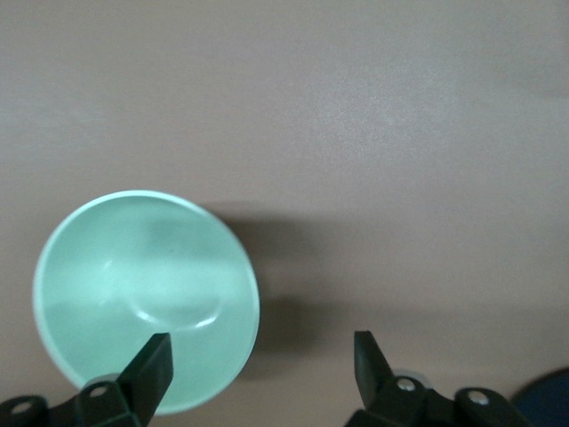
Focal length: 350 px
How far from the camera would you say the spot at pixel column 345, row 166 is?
23.3 cm.

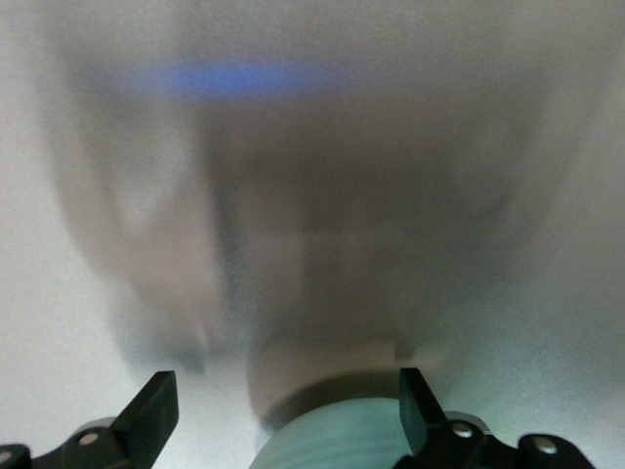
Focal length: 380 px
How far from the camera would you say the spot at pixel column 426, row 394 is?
12.5 cm.

